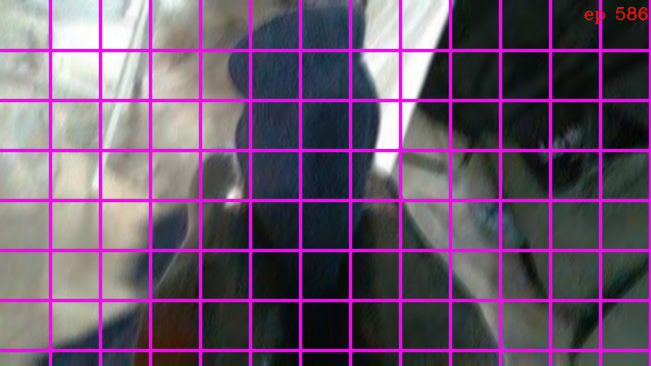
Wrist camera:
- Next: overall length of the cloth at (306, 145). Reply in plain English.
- Maybe 34 millimetres.
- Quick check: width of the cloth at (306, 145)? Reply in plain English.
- Somewhere near 16 millimetres.
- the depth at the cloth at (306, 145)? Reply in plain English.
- The cloth at (306, 145) sits about 62 millimetres away.
